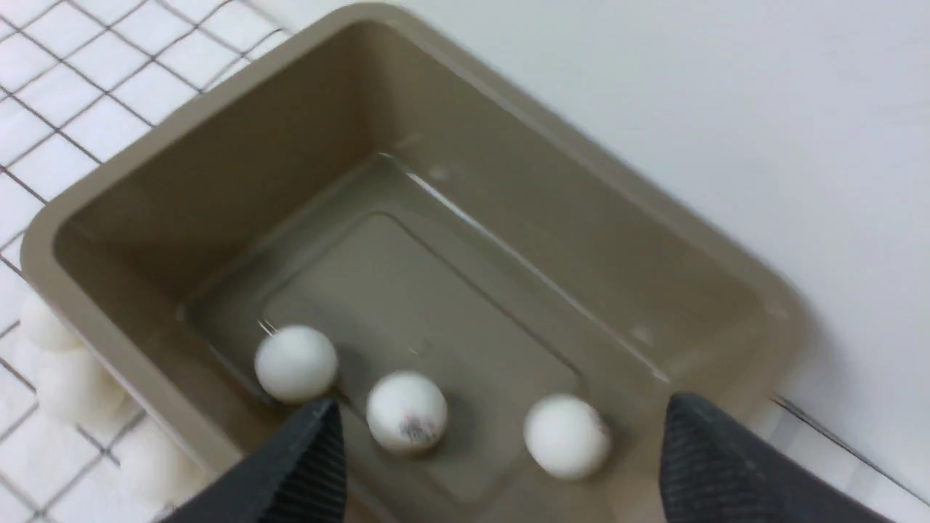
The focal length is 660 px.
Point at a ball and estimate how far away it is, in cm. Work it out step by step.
Location: (567, 433)
Edges: (535, 404), (599, 469)
Span in the image = sqrt((599 - 535)^2 + (469 - 404)^2) = 91 px
Physical span ≈ 4.1 cm
Distance from the camera = focal length * physical span / span in the image = 660 * 4.1 / 91 = 29.7 cm
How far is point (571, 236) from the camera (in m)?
0.347
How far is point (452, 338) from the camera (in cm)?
33.7
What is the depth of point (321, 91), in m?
0.317
